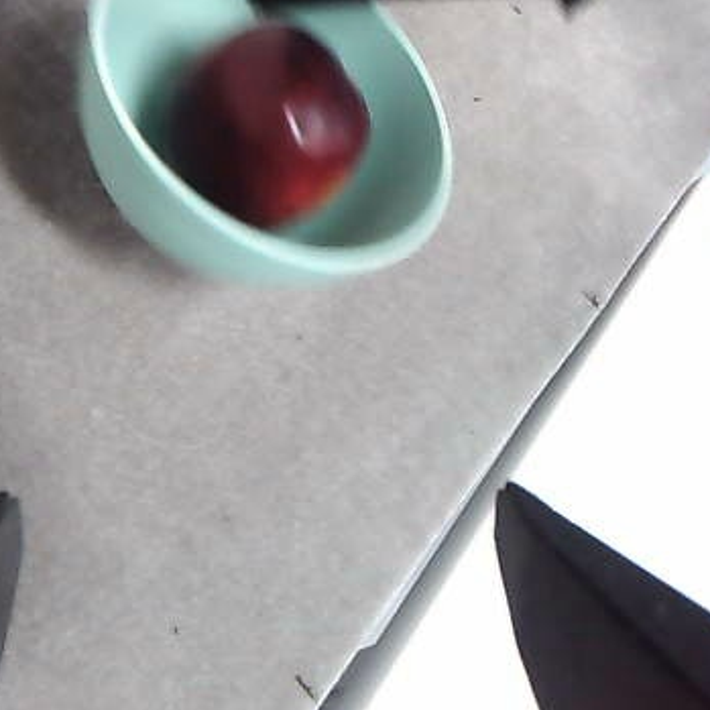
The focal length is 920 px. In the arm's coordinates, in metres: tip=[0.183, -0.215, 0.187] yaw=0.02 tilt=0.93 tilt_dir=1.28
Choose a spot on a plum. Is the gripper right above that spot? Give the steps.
Plum: at (277, 125)
Going straight down, the gripper lands at: (38, 674)
Offset right in the picture ≈ 0.043 m
Offset up in the picture ≈ 0.151 m
Picture right, in the arm's axes = (cos(yaw), sin(yaw)) = (cos(0.02), sin(0.02)) = (1.000, 0.020)
Picture up, in the arm's axes = (-sin(yaw), cos(yaw)) = (-0.020, 1.000)
Move = offset right × picture right + offset up × picture up = 0.043 × (1.000, 0.020) + 0.151 × (-0.020, 1.000) = (0.040, 0.152) m
New position = tip + move = (0.183, -0.215) + (0.040, 0.152) = (0.223, -0.063) m
Length of the move = √(0.040² + 0.152²) = 0.157 m
Lined up (within 0.02 m)? 0.157 ≥ 0.02, so no
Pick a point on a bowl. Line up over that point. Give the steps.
Bowl: at (269, 249)
Going straight down, the gripper lands at: (38, 674)
Offset right in the picture ≈ 0.042 m
Offset up in the picture ≈ 0.109 m
Picture right, in the arm's axes = (cos(yaw), sin(yaw)) = (cos(0.02), sin(0.02)) = (1.000, 0.020)
Picture up, in the arm's axes = (-sin(yaw), cos(yaw)) = (-0.020, 1.000)
Move = offset right × picture right + offset up × picture up = 0.042 × (1.000, 0.020) + 0.109 × (-0.020, 1.000) = (0.040, 0.110) m
New position = tip + move = (0.183, -0.215) + (0.040, 0.110) = (0.223, -0.105) m
Length of the move = √(0.040² + 0.110²) = 0.117 m
Lined up before the move (within 0.02 m)? 0.117 ≥ 0.02, so no
